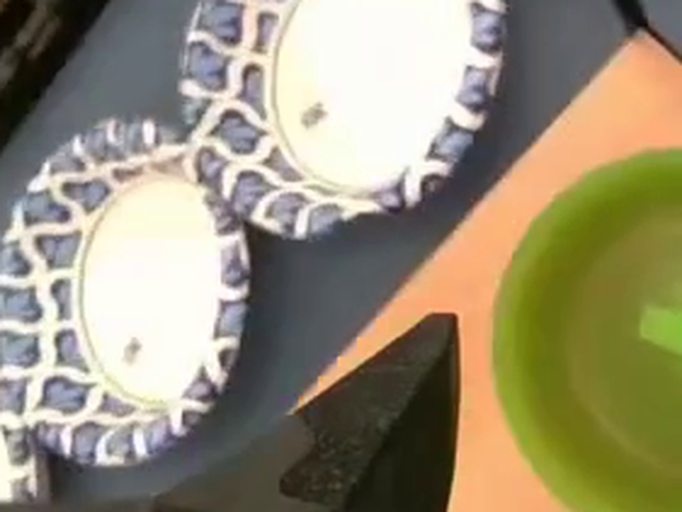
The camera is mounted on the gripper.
* **lens-to-surface at <360, 505> distance:** 0.064 m
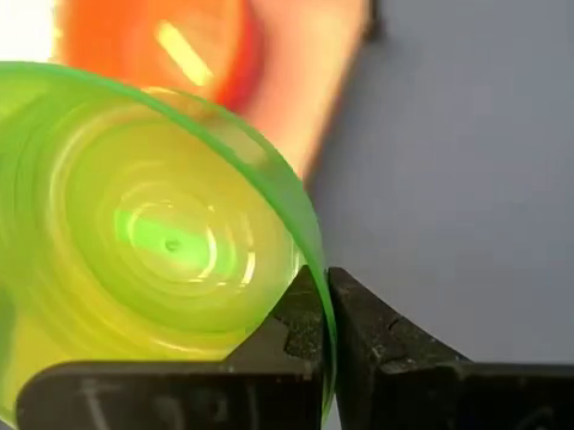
* **lens-to-surface at <244, 257> distance:** 0.125 m
